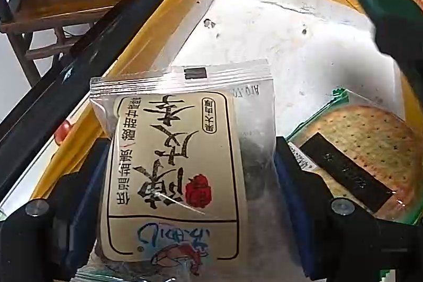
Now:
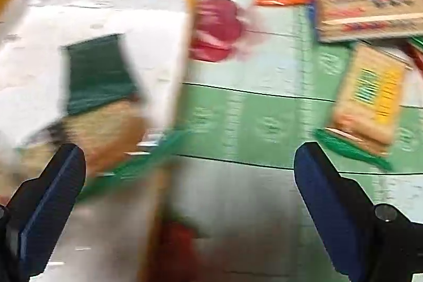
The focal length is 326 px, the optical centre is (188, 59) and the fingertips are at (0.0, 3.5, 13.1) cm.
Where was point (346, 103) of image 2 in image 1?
out of view
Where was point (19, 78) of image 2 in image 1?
[228, 67]
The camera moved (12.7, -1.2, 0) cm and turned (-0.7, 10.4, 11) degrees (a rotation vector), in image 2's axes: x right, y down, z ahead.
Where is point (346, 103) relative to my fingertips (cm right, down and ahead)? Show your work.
Match in image 1: out of view, so can't triangulate
Depth by eye: about 19.6 cm
Right of the camera: about 10.4 cm
Down from the camera: about 2.9 cm
From the fingertips = (right, down, depth) - fingertips = (10.4, 2.9, 19.6) - (0.0, 3.5, 13.1) = (10.4, -0.6, 6.5) cm
Would closing now pinch that exact spot? no
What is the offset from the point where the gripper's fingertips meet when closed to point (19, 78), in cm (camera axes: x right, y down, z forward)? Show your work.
Match in image 1: (228, 67)
Lens distortion: too large to triangulate
Depth by eye: about 24.4 cm
Right of the camera: about -14.0 cm
Down from the camera: about 1.6 cm
From the fingertips = (right, down, depth) - fingertips = (-14.0, 1.6, 24.4) - (0.0, 3.5, 13.1) = (-14.0, -1.9, 11.3) cm
Would closing now pinch that exact spot? no
